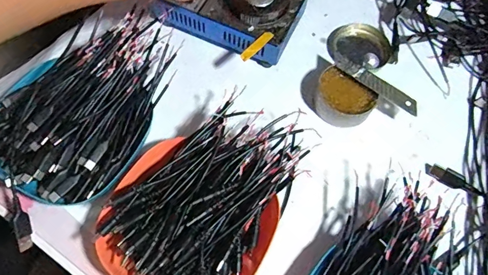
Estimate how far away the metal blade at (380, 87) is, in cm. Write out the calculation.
Endpoints: (334, 59), (417, 114)
Actual span ~ 10.2 cm
Span in pixels = sqrt((417 - 334)**2 + (114 - 59)**2) = 100 px
Focal length ~ 400 px
Distance = focal length * actual span / span in pixels = 400 * 10.2 / 100 = 40.8 cm
